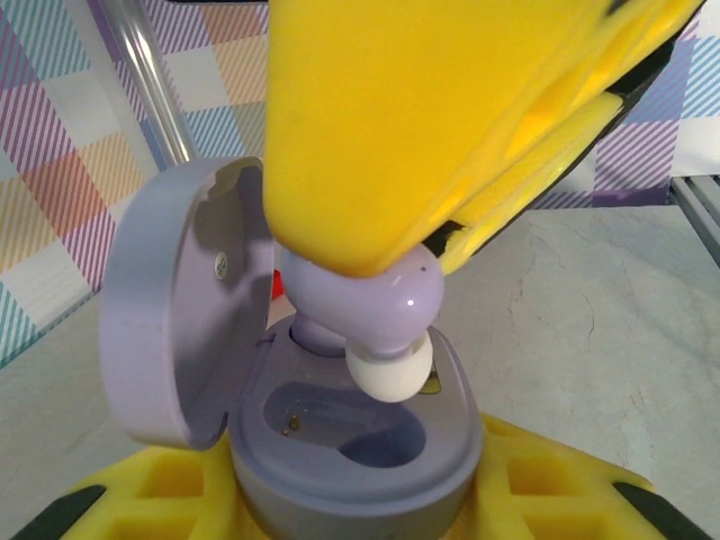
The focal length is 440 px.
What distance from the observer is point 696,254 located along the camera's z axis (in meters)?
0.427

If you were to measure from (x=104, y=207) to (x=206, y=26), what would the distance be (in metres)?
0.304

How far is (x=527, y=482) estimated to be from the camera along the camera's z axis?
0.067 m

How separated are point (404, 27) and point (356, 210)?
0.017 meters

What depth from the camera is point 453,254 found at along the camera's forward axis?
7.2 cm

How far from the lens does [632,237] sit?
0.471 meters

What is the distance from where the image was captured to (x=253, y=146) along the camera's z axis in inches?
28.70

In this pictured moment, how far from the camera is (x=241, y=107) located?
69.7 centimetres

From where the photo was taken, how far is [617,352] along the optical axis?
34.2cm

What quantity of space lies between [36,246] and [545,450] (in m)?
0.639

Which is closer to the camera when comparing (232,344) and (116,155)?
(232,344)

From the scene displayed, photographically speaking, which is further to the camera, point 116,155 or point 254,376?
point 116,155

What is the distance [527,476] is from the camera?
6.7 centimetres

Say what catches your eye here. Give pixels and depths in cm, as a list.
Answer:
- lavender earbud [362,296]: 5.3 cm
- open case [371,477]: 5.6 cm

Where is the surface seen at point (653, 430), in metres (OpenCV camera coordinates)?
(0.194, 0.103, 0.283)

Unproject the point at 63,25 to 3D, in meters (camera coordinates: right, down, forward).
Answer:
(-0.385, -0.327, 0.581)

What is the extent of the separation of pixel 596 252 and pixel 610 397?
0.201 m

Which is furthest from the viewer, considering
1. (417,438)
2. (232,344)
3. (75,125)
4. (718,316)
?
(75,125)
